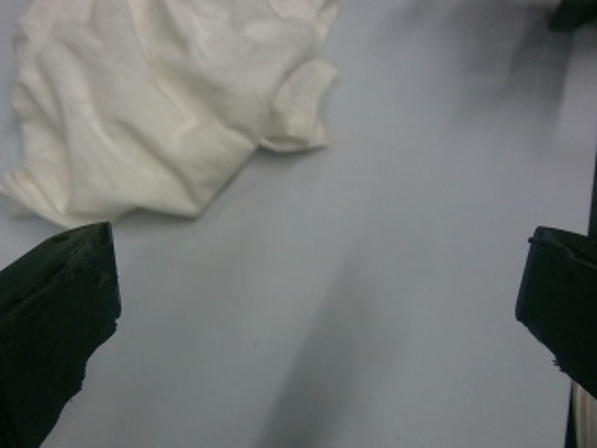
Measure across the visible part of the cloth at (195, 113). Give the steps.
Real span ≈ 16.7 cm
Edge pixels: (15, 113), (319, 113)
Span in the image = 319 - 15 = 304 px
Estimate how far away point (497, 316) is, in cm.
19.4
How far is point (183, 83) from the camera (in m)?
0.199
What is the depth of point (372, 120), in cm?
25.2
